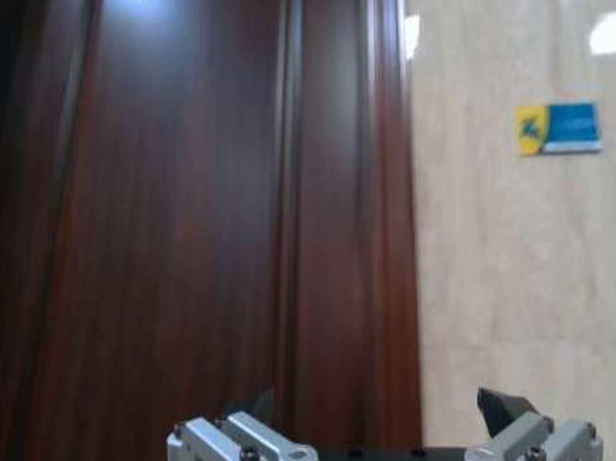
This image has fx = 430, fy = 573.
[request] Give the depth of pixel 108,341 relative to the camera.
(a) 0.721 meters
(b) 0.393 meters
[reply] a
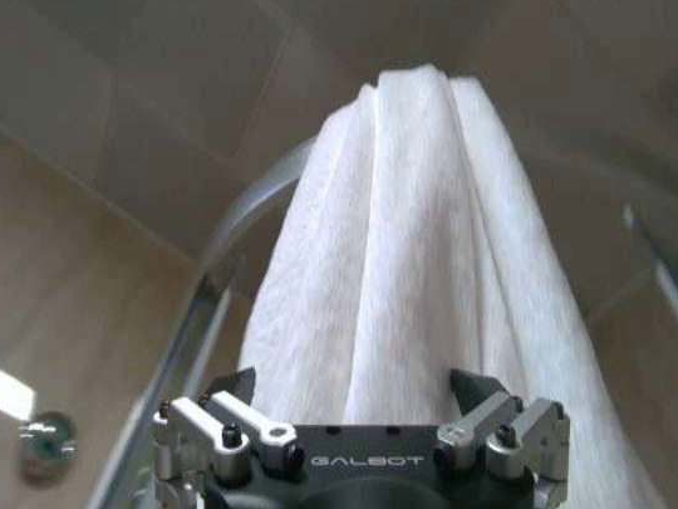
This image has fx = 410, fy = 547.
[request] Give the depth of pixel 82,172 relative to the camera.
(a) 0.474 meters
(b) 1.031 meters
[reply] b
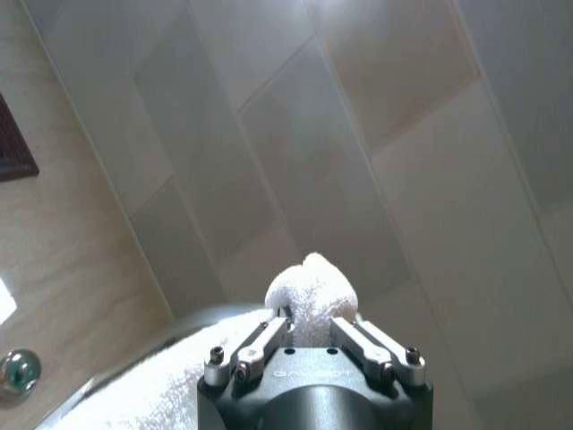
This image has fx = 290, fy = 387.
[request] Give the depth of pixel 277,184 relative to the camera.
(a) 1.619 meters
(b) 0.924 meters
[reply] b
